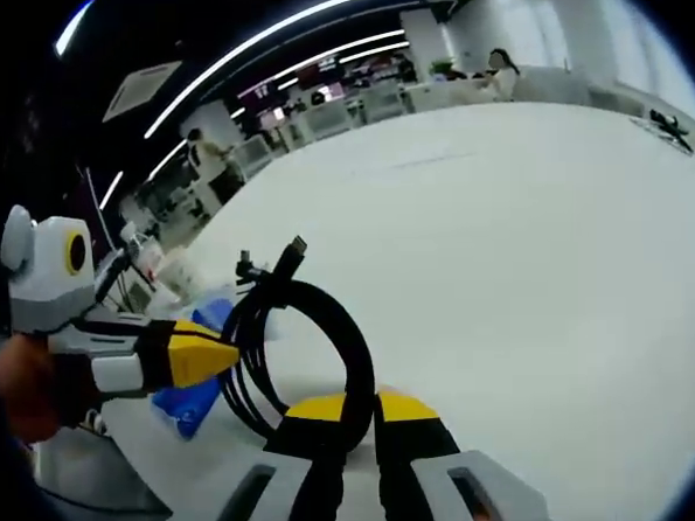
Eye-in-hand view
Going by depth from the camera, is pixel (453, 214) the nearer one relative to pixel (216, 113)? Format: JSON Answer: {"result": true}
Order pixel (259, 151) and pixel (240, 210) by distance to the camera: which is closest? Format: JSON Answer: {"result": "pixel (240, 210)"}
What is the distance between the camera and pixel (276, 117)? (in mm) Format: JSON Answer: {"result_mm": 3050}
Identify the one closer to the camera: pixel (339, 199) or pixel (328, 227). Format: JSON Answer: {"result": "pixel (328, 227)"}
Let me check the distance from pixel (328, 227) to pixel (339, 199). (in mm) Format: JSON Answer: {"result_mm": 88}
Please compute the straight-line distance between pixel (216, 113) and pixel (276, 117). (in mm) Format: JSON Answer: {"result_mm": 1347}
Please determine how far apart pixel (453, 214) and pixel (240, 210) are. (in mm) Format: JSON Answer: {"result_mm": 575}
